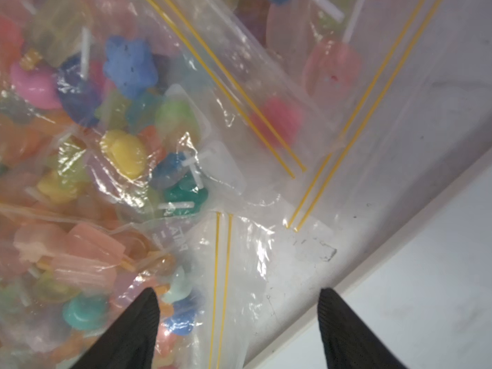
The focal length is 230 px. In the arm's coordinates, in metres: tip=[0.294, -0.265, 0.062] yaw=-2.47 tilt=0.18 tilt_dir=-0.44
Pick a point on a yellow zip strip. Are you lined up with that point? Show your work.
Yellow zip strip: at (342, 155)
Going straight down, the gripper lands at: (247, 240)
Gap right in the image ≈ 0.045 m
Gap up in the image ≈ 0.049 m
Image right, in the arm's axes = (cos(yaw), sin(yaw)) = (cos(-2.47), sin(-2.47)) = (-0.783, -0.622)
Image up, in the arm's axes = (-sin(yaw), cos(yaw)) = (0.622, -0.783)
Move = gap right × image right + gap up × image up = 0.045 × (-0.783, -0.622) + 0.049 × (0.622, -0.783) = (-0.005, -0.066) m
Goal = tip + move = (0.294, -0.265) + (-0.005, -0.066) = (0.289, -0.331) m
Length of the move = √((-0.005)² + (-0.066)²) = 0.066 m
Lined up (within 0.02 m)? 0.066 ≥ 0.02, so no
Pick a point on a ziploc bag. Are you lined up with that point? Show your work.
Ziploc bag: at (32, 277)
Going straight down, the gripper lands at: (247, 240)
Gap right in the image ≈ -0.112 m
Gap up in the image ≈ -0.011 m
Image right, in the arm's axes = (cos(yaw), sin(yaw)) = (cos(-2.47), sin(-2.47)) = (-0.783, -0.622)
Image up, in the arm's axes = (-sin(yaw), cos(yaw)) = (0.622, -0.783)
Move = gap right × image right + gap up × image up = -0.112 × (-0.783, -0.622) + (-0.011) × (0.622, -0.783) = (0.081, 0.078) m
Goal = tip + move = (0.294, -0.265) + (0.081, 0.078) = (0.375, -0.187) m
Length of the move = √(0.081² + 0.078²) = 0.112 m
Lined up (within 0.02 m)? 0.112 ≥ 0.02, so no
